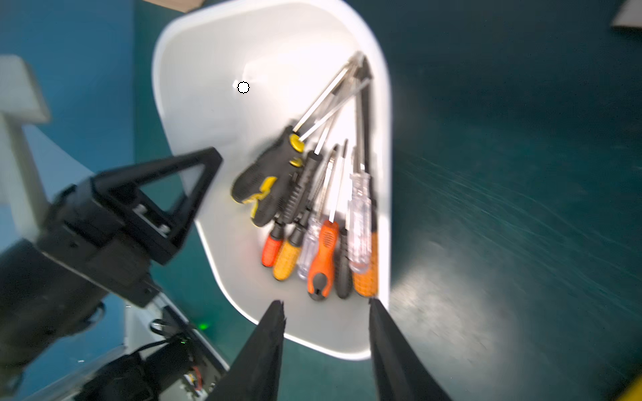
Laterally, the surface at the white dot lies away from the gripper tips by 70 mm left.
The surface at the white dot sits 190 mm from the camera.
